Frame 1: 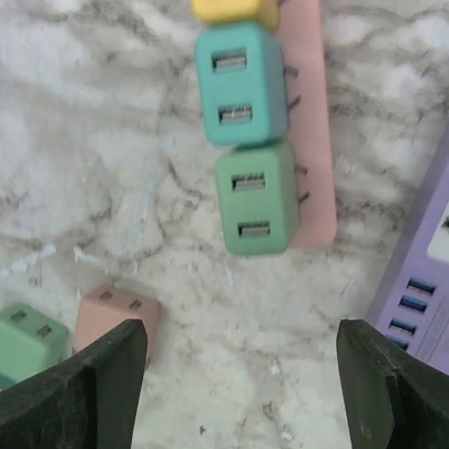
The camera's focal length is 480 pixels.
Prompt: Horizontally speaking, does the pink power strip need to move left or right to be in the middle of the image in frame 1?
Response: left

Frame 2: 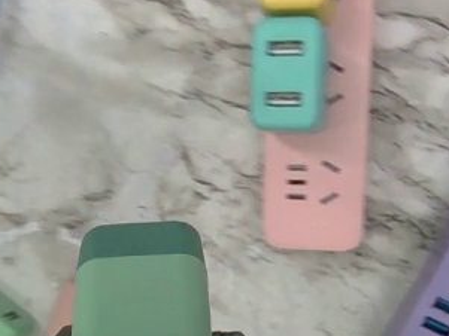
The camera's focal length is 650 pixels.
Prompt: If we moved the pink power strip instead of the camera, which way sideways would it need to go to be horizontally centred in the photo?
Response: left

